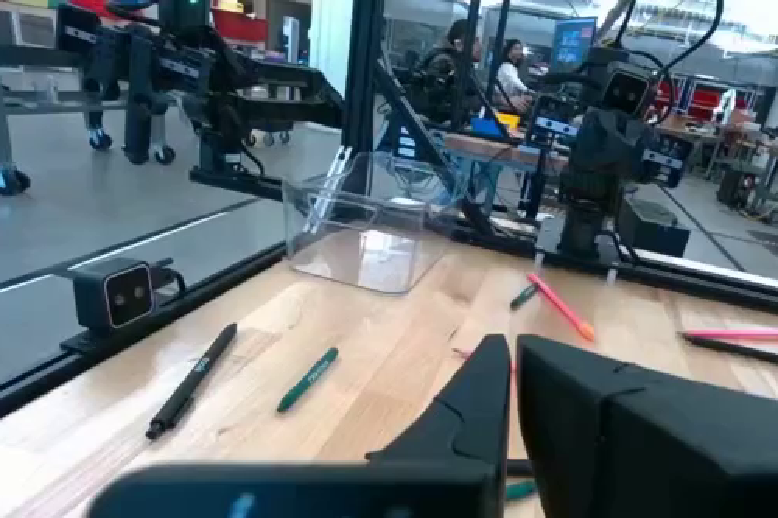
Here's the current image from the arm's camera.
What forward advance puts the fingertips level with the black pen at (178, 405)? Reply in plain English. About 189 millimetres, forward only.
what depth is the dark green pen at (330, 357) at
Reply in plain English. 425 millimetres from the camera.
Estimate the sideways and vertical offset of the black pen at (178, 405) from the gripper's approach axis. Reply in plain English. Shift 204 millimetres left and 141 millimetres down.
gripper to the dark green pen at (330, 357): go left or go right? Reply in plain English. That's left.
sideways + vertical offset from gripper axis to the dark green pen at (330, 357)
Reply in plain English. You'd move 126 millimetres left and 153 millimetres down.
